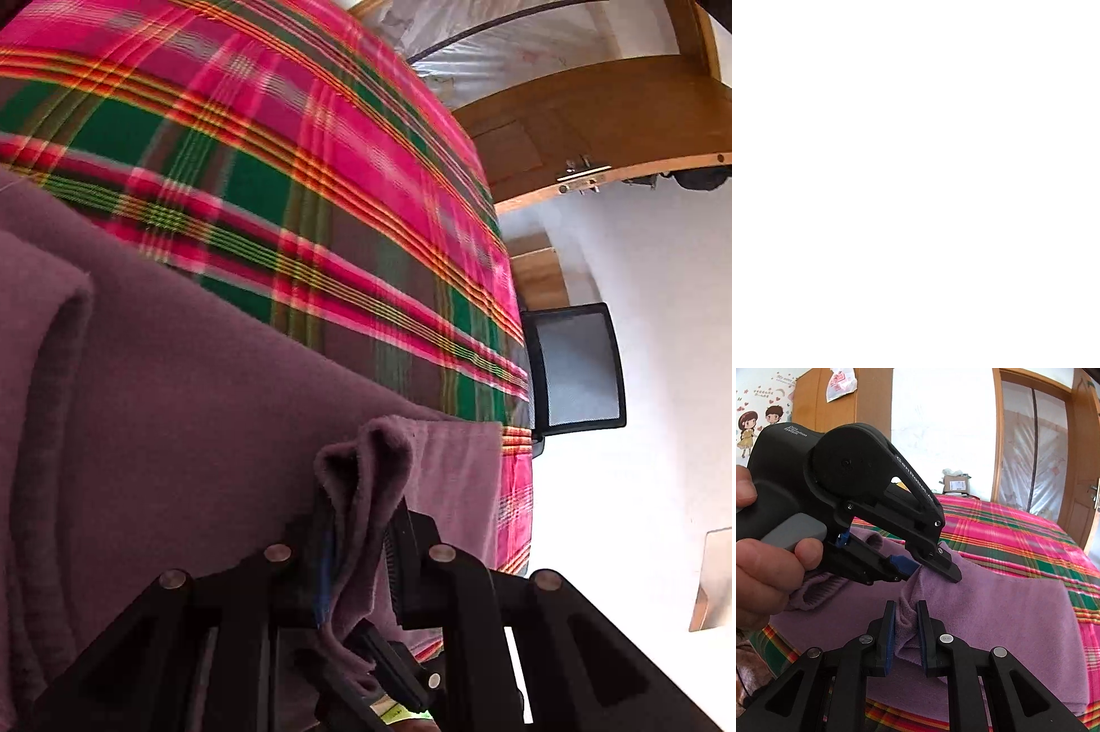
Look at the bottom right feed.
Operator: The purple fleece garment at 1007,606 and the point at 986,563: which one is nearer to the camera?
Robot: The purple fleece garment at 1007,606 is the nearer one.
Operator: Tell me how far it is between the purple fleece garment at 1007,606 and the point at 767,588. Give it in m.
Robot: roughly 0.18 meters
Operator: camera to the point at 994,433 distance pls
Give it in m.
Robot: Its depth is about 1.12 meters.
